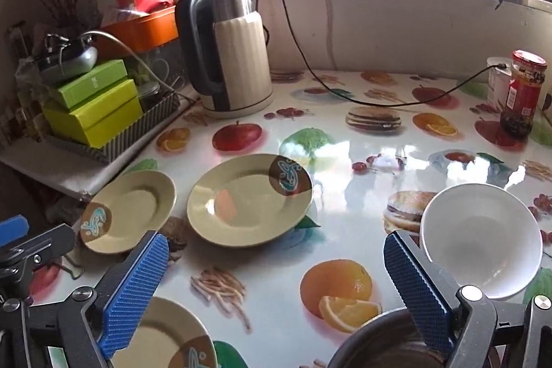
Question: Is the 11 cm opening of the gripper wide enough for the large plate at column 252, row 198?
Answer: no

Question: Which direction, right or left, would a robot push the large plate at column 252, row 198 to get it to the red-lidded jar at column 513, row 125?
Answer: right

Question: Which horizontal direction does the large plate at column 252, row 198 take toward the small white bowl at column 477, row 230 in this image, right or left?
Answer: right

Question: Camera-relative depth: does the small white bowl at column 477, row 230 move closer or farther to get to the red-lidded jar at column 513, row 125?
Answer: farther

